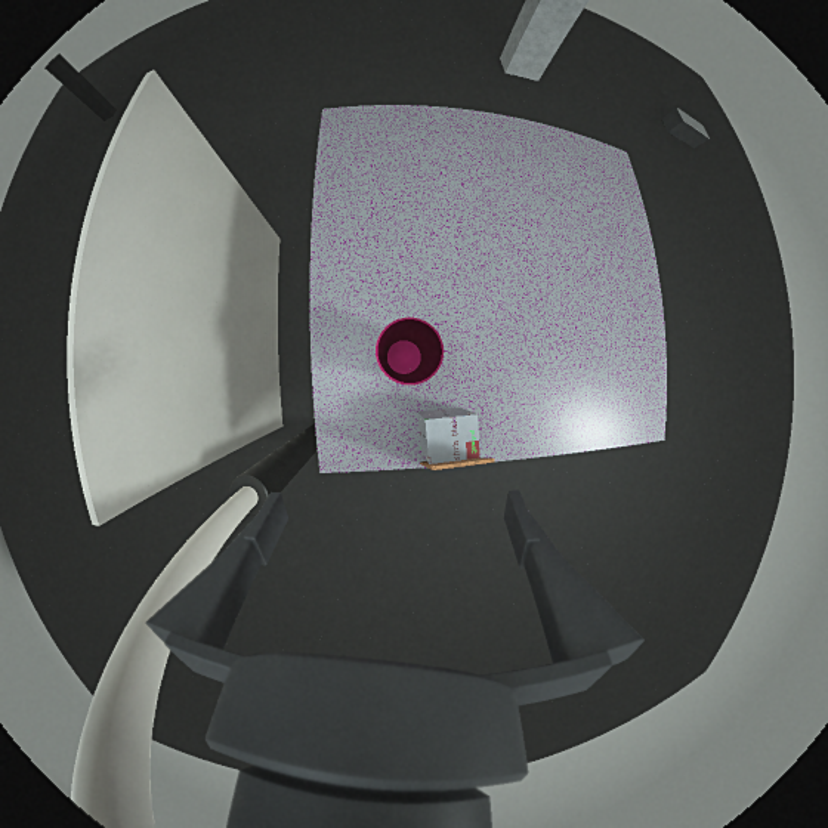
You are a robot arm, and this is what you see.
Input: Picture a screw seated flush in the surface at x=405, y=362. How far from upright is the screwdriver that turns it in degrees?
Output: 1
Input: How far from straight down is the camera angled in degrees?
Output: 8
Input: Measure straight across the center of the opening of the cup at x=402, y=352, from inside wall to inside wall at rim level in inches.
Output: 3.6
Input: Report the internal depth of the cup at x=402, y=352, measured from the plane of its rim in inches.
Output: 5.5
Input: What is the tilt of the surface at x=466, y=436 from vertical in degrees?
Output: 90
